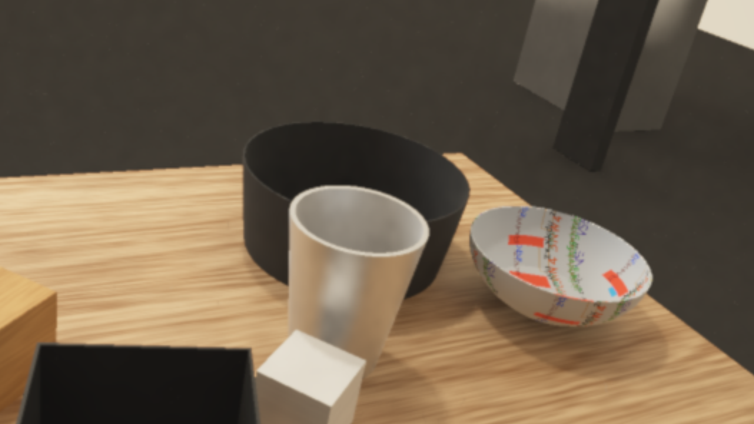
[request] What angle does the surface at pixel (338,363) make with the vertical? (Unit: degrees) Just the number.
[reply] 90
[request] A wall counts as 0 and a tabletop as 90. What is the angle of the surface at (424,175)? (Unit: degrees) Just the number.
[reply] 6
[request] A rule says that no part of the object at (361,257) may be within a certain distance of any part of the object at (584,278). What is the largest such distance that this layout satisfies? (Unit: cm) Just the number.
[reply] 8.3
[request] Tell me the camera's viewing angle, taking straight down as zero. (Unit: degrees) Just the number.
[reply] 63
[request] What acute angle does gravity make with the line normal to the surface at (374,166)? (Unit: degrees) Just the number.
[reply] 83
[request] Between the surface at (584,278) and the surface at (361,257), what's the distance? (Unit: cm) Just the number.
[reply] 26.3
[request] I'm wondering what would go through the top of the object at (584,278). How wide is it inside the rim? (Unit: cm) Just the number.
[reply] 12.7
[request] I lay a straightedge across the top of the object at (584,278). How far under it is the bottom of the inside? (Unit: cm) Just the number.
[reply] 3.9
